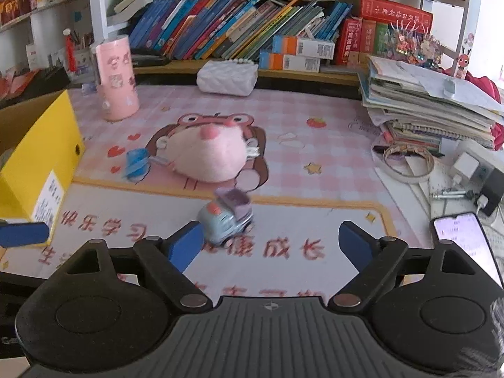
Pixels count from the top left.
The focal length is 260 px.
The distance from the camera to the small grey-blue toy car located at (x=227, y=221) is 10in.
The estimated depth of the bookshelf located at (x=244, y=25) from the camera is 24in.
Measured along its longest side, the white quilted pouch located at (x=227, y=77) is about 5in.
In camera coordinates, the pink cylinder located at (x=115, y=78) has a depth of 16in.
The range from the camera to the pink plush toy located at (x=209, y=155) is 11in.
